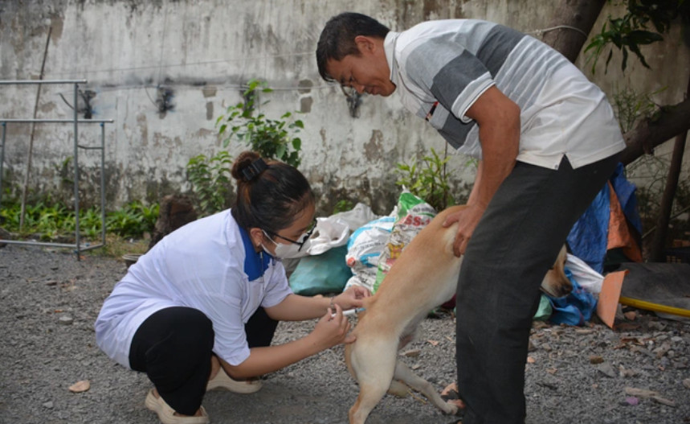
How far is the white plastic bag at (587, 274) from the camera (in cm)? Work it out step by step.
Endpoints: (565, 261), (601, 288)
Actual span ≈ 30.7 cm
Apparent span = √((601 − 565)² + (288 − 261)²) = 45 px
Focal length ≈ 590 px
Depth = focal length × actual span / apparent span = 590 × 30.7 / 45 = 402.5 cm
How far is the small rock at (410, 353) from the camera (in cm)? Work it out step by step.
Endpoints: (401, 353), (420, 352)
Actual span ≈ 11.9 cm
Apparent span = √((420 − 401)² + (353 − 352)²) = 19 px
Depth = focal length × actual span / apparent span = 590 × 11.9 / 19 = 369.5 cm
